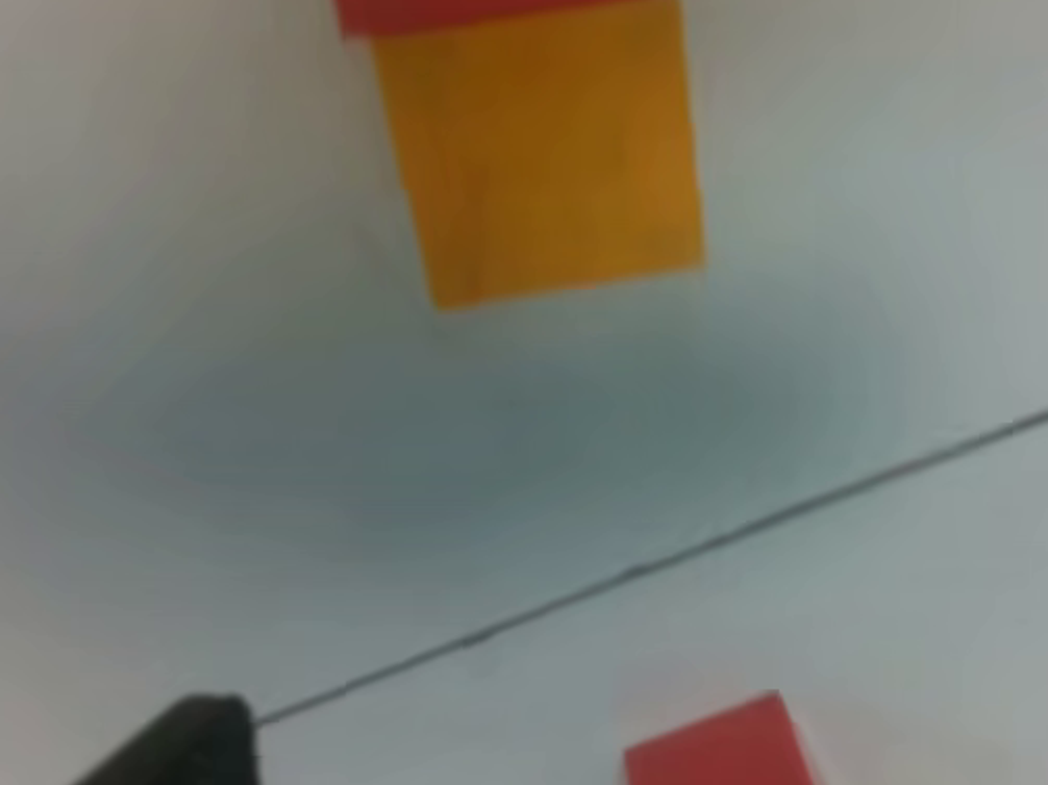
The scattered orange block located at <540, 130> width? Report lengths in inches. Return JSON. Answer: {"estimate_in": 1.5}
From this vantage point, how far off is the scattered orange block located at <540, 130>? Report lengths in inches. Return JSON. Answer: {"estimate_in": 6.5}
